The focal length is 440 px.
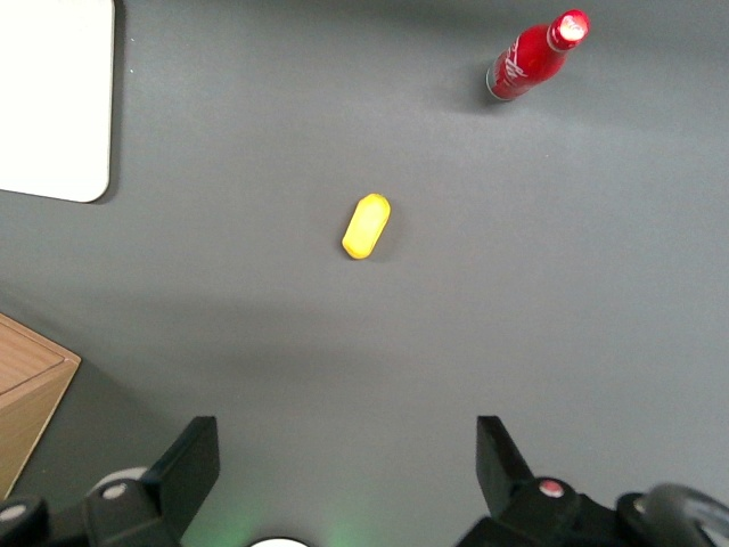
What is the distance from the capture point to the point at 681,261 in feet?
1.907

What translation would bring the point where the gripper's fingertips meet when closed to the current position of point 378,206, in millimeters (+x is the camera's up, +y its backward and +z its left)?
(134, -372, -21)

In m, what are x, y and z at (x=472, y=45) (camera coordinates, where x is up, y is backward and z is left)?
(0.277, -0.526, -0.124)

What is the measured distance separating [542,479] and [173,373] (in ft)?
1.986

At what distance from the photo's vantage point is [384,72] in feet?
1.744

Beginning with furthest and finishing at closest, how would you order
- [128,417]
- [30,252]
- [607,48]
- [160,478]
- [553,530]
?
[128,417] → [30,252] → [607,48] → [160,478] → [553,530]

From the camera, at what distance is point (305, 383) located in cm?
61.2

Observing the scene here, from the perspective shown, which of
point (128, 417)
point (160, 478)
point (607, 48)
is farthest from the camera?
point (128, 417)

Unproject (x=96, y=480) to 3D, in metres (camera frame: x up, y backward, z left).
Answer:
(-0.304, -0.641, 0.403)

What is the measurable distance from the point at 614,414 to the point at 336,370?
404 mm

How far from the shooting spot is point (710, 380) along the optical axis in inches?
24.28

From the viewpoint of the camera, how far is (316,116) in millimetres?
541

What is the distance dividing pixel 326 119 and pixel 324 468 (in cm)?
48.7

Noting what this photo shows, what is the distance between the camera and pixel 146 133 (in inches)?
21.45

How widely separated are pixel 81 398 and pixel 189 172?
35.9 centimetres

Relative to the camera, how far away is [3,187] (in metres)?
0.552

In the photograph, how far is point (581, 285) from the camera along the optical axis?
1.925 feet

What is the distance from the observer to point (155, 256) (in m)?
0.576

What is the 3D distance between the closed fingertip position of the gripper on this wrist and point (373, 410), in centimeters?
48.7

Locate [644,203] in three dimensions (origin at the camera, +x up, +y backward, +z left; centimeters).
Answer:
(9.2, -56.5, -35.6)

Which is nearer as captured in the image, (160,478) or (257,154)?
(160,478)

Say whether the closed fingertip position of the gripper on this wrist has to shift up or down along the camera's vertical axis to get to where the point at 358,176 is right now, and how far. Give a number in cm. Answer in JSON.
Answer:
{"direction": "up", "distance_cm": 17.7}

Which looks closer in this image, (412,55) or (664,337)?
(412,55)

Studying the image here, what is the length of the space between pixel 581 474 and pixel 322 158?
0.586 meters

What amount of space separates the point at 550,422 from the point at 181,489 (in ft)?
2.025

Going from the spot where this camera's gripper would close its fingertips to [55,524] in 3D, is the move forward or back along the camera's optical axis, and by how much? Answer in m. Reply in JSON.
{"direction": "back", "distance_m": 0.058}

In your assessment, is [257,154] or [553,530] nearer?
[553,530]
